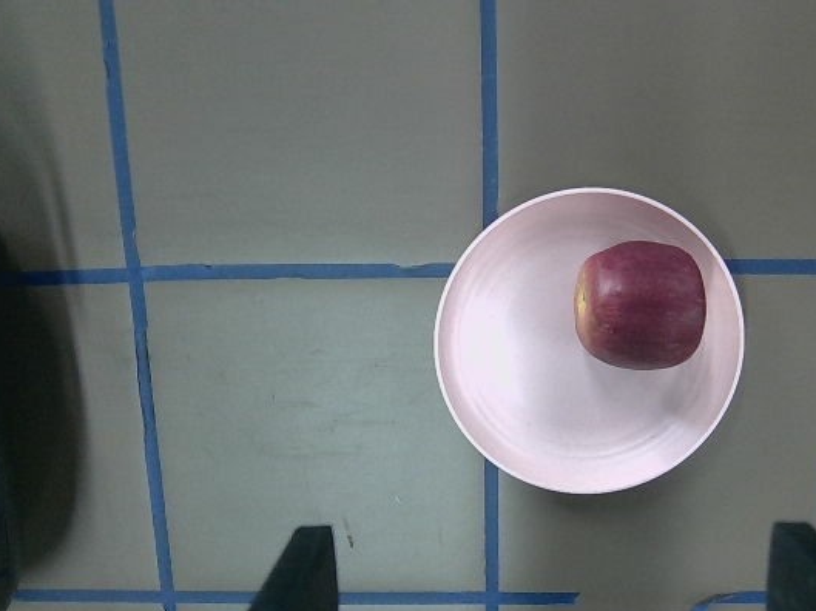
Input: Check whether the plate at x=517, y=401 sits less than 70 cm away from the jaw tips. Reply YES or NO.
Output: YES
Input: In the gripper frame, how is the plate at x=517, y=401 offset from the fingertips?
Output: 0.6 cm left / 5.2 cm down / 32.2 cm forward
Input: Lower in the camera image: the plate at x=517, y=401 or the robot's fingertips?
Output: the robot's fingertips
